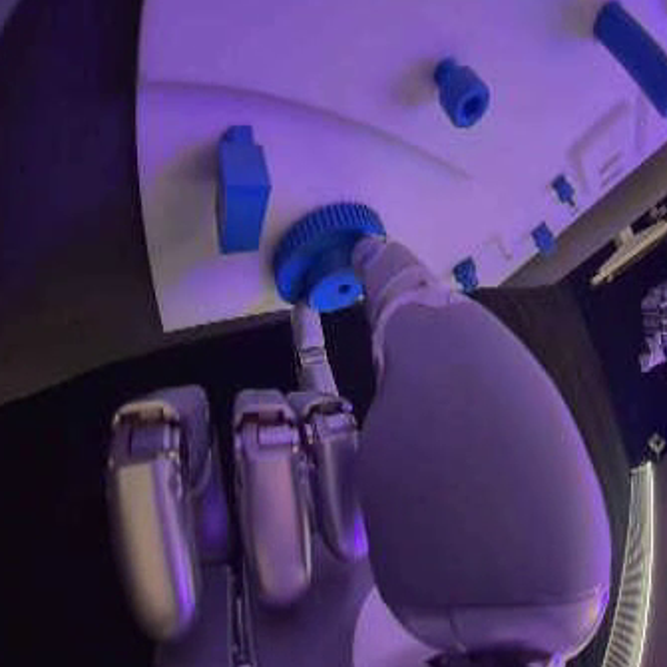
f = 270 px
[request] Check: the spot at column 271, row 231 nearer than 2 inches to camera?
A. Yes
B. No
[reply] B.
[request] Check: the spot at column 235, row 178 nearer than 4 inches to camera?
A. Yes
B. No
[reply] A.
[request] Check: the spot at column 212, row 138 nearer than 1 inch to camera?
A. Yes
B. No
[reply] B.
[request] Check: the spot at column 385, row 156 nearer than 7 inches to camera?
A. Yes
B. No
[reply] A.
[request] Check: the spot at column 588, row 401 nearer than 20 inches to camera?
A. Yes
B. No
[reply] B.
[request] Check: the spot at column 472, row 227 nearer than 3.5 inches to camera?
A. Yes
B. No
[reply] B.
